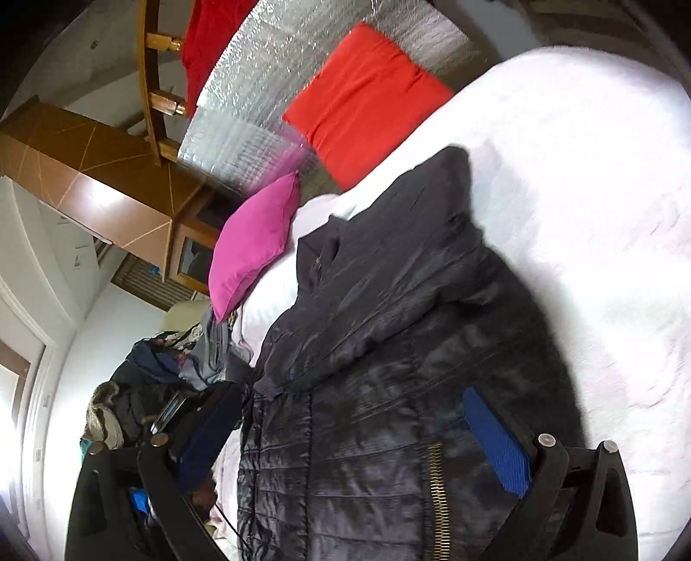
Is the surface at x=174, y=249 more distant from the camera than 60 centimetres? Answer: yes
